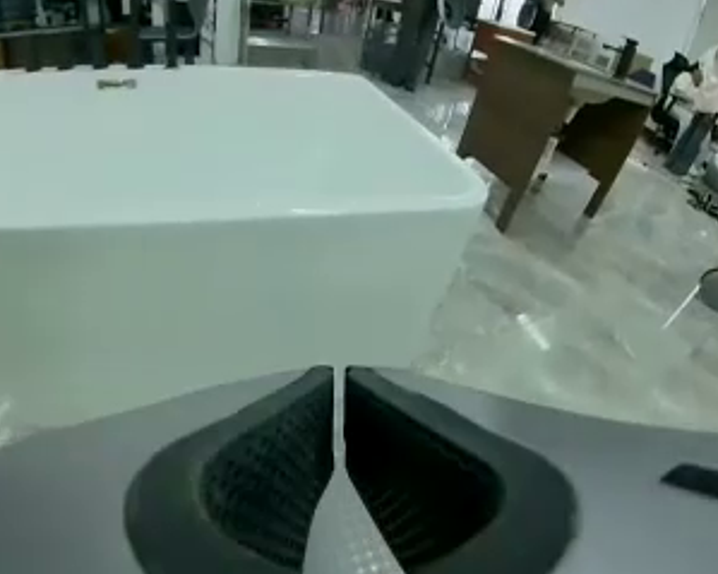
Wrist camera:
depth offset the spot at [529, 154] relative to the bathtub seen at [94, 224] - 3 feet
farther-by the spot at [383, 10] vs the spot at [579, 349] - 5 feet
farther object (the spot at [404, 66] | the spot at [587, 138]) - the spot at [404, 66]
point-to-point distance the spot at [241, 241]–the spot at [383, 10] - 11 feet
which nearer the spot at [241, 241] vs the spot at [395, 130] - the spot at [241, 241]
